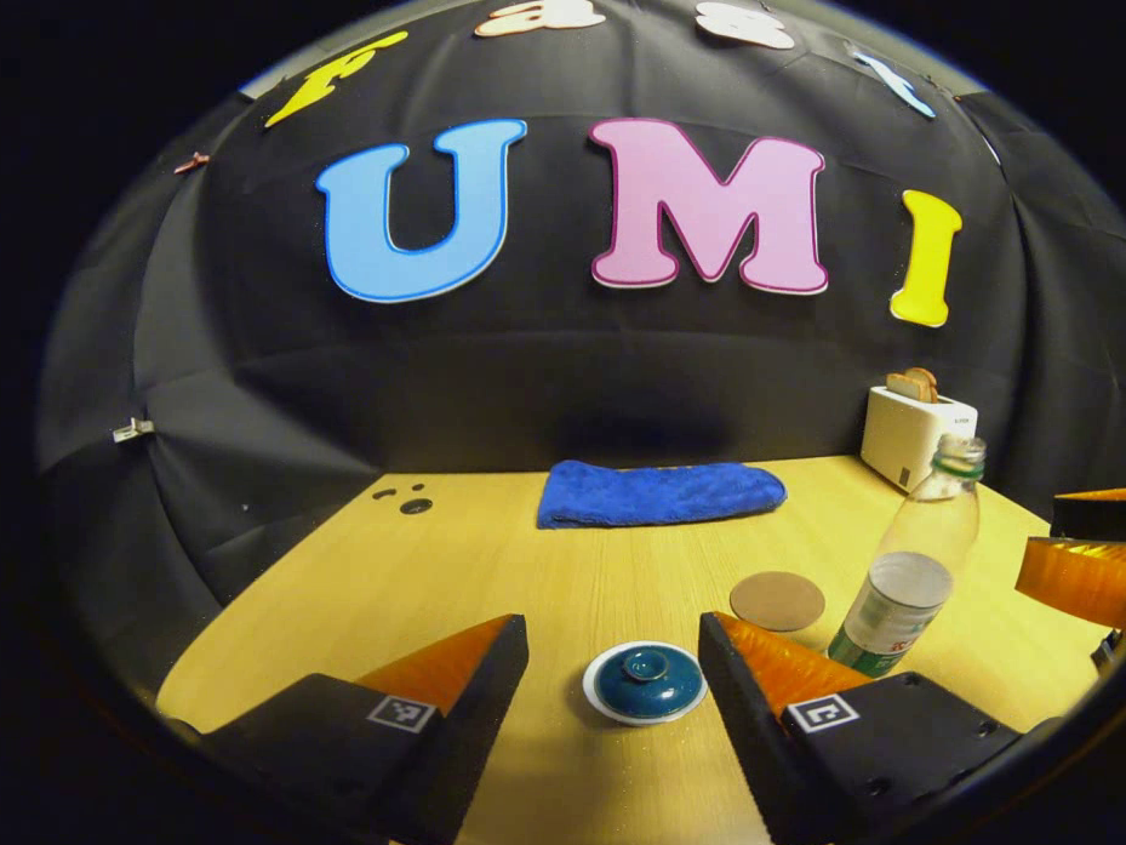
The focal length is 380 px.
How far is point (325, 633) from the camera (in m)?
0.269
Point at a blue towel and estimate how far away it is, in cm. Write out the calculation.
Pixel: (594, 495)
Endpoints: (543, 494), (786, 494)
Apparent size = 786 - 543 = 243 px
Actual size: about 35.3 cm
Distance = focal length * actual size / apparent size = 380 * 35.3 / 243 = 55.2 cm
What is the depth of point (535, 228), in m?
0.455
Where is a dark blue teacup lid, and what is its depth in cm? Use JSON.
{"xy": [642, 680], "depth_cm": 19.1}
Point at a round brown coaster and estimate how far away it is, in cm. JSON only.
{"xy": [777, 598], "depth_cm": 32.8}
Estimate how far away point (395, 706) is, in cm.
6.2
